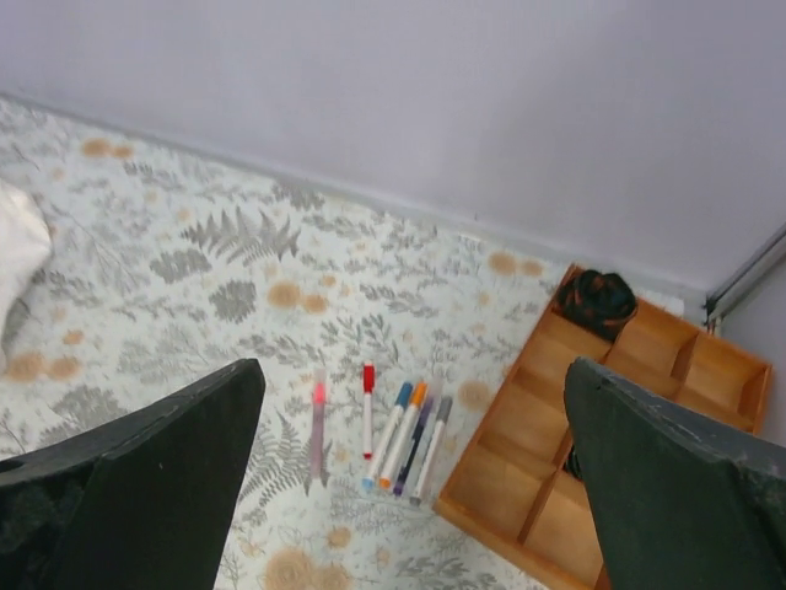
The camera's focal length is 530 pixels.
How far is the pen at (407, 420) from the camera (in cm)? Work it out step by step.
True size: about 12.2 cm
Edges: (383, 488), (422, 382)
Apparent size = sqrt((422 - 383)^2 + (488 - 382)^2) = 113 px
Distance = focal length * true size / apparent size = 530 * 12.2 / 113 = 57.2 cm
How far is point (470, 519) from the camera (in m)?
0.486
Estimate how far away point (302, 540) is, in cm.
50.7
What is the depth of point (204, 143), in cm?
78.0
